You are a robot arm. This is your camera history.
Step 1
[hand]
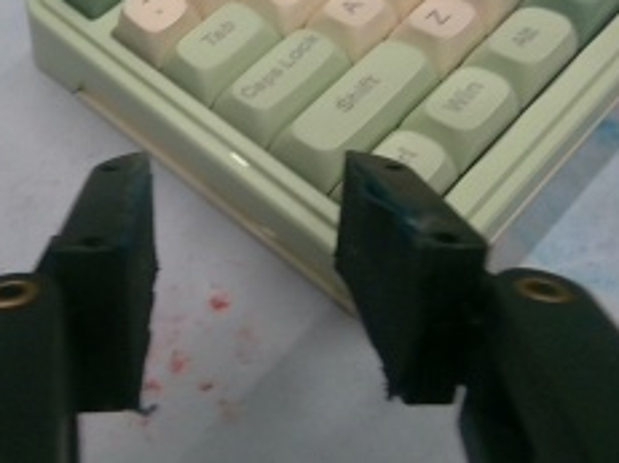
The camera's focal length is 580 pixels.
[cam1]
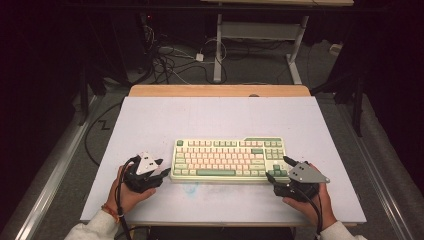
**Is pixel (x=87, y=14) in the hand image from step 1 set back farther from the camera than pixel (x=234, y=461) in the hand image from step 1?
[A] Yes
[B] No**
A

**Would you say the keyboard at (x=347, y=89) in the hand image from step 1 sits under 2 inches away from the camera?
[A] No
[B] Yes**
A

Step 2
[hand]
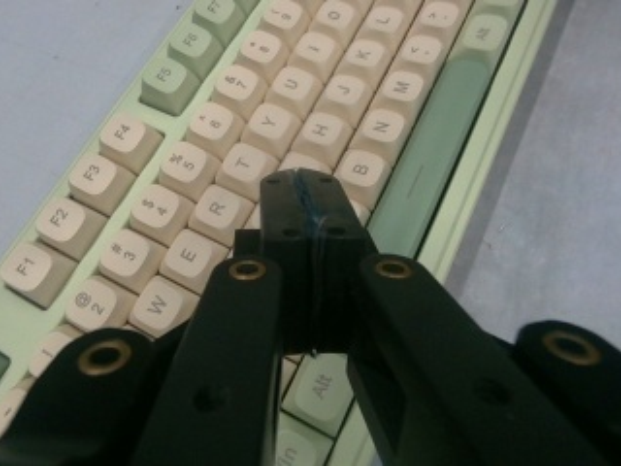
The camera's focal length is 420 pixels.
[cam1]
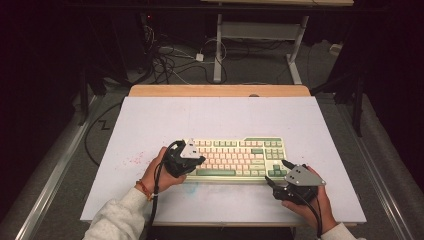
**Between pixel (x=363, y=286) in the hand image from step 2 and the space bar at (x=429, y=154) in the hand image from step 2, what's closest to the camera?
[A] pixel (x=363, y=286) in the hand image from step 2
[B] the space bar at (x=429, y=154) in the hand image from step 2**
A

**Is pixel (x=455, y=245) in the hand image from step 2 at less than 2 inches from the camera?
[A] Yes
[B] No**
B

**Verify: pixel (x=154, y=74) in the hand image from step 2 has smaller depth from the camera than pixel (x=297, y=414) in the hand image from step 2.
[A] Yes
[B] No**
B

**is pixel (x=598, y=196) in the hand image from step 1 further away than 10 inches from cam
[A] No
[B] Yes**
A

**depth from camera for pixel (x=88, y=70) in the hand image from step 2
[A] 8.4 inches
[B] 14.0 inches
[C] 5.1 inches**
A

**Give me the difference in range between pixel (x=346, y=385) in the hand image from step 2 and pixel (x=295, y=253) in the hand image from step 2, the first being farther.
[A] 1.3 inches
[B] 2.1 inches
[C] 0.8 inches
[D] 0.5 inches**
A

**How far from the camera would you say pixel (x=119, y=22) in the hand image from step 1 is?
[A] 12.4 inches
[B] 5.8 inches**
B

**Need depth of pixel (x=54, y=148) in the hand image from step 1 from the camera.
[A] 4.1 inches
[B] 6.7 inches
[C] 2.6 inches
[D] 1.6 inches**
B

